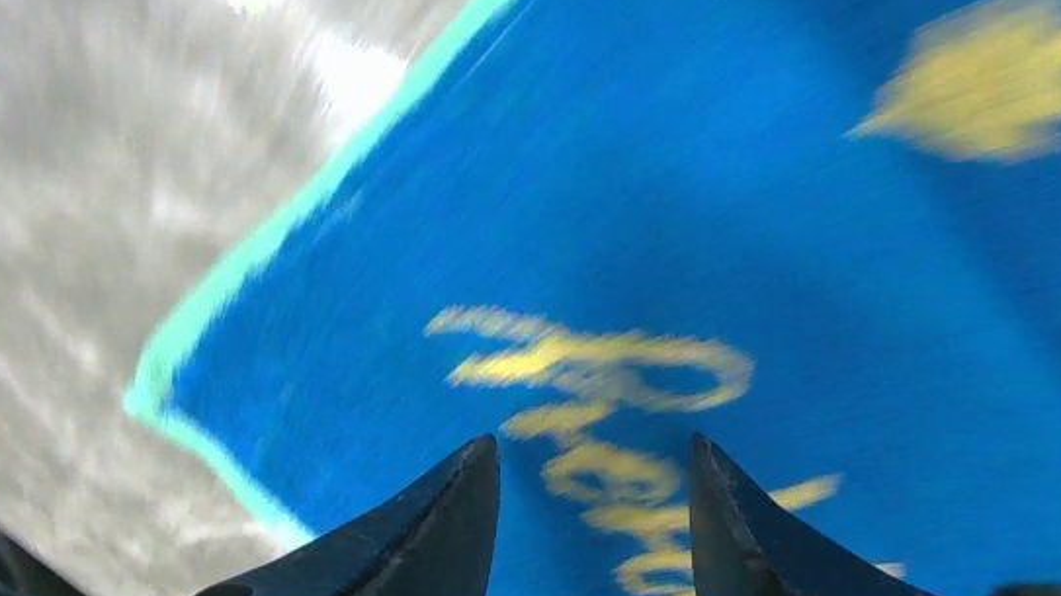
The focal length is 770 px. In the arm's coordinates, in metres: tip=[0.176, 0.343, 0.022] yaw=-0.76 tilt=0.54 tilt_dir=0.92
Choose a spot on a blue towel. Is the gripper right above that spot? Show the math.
Blue towel: at (843, 188)
Spot straight below the gripper: (595, 430)
Gap right in the picture: about 0.047 m
Gap up in the picture: about 0.050 m
Picture right, in the arm's axes = (cos(yaw), sin(yaw)) = (cos(-0.76), sin(-0.76)) = (0.725, -0.689)
Picture up, in the arm's axes = (-sin(yaw), cos(yaw)) = (0.689, 0.725)
Move = gap right * picture right + gap up * picture up = 0.047 * (0.725, -0.689) + 0.050 * (0.689, 0.725) = (0.069, 0.004) m
New position = tip + move = (0.176, 0.343) + (0.069, 0.004) = (0.245, 0.347) m
Length of the move = sqrt(0.069^2 + 0.004^2) = 0.069 m
Lined up (within 0.02 m)? 0.069 >= 0.02, so no
